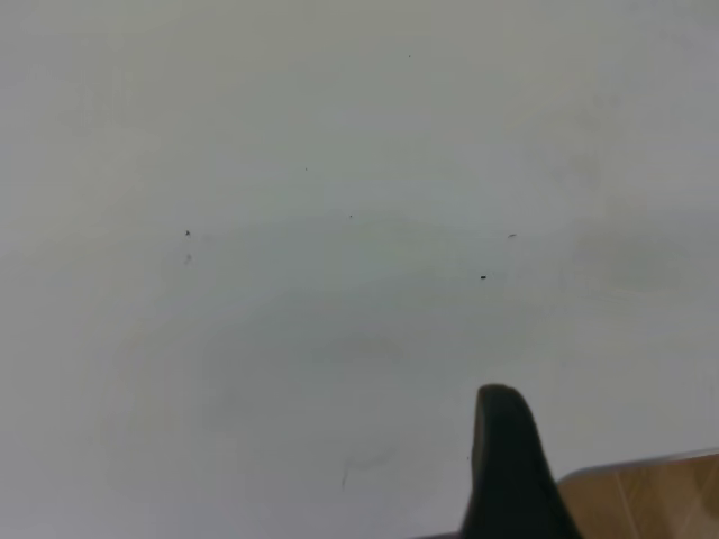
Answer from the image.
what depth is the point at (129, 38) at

Looks like 57.7cm.

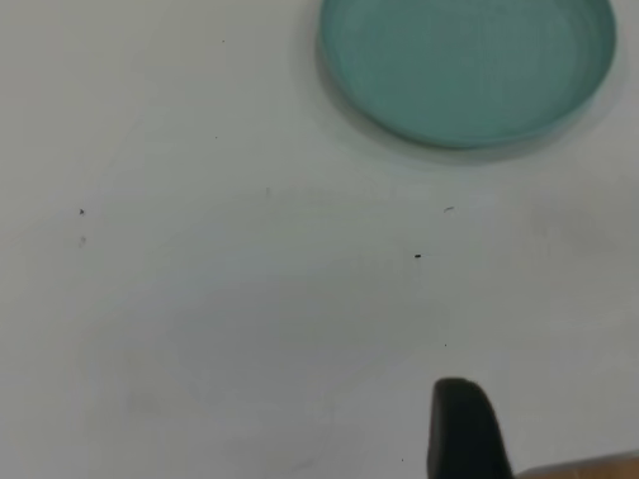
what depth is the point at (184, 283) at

Looks like 46.4cm.

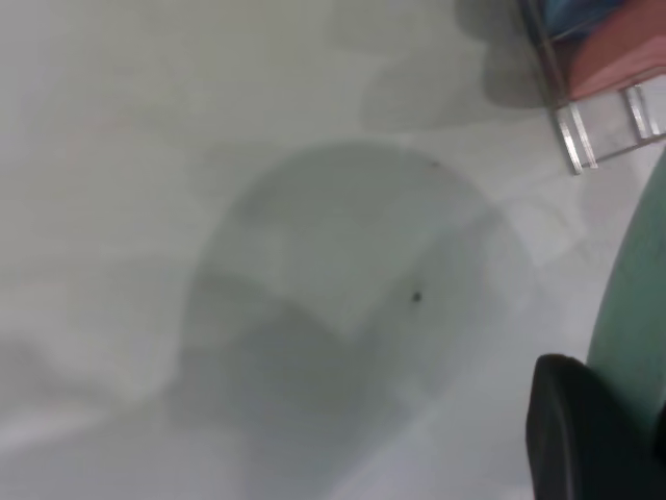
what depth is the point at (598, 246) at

Looks like 35.8cm.

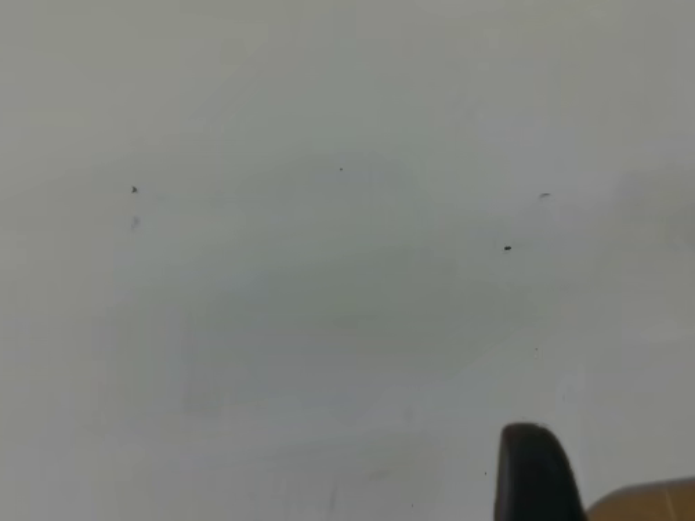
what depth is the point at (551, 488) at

Looks like 10.3cm.

